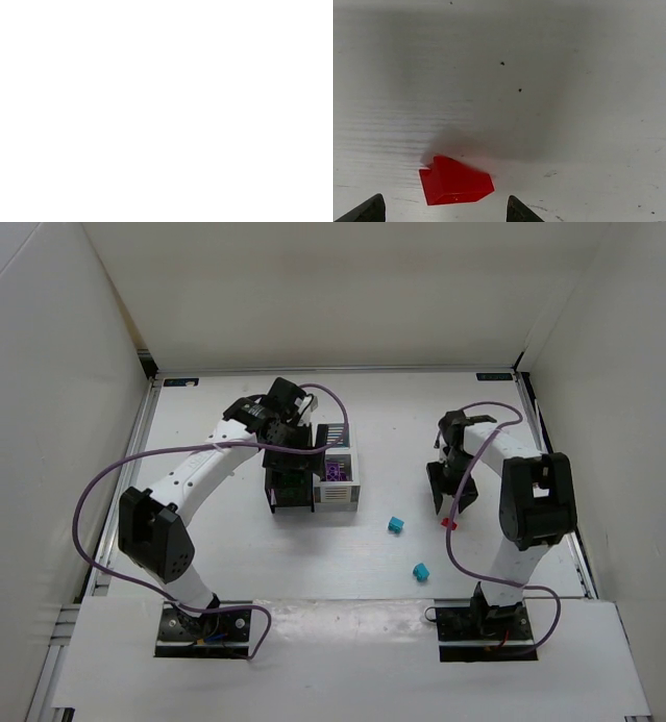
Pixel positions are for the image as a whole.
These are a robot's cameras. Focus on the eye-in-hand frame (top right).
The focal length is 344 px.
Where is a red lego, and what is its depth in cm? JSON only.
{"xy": [456, 181], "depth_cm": 16.4}
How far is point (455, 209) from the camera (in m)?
0.21
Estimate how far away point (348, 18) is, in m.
0.10
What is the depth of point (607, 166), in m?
0.17
